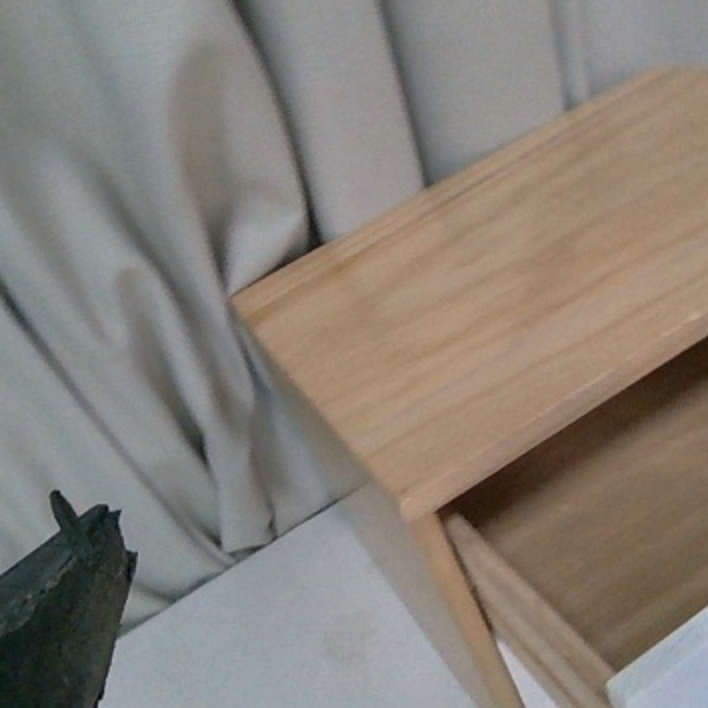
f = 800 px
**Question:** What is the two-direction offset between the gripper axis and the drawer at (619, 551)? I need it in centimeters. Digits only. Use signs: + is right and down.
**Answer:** 10.0, 16.3

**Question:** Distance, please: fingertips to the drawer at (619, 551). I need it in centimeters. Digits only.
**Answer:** 26.5

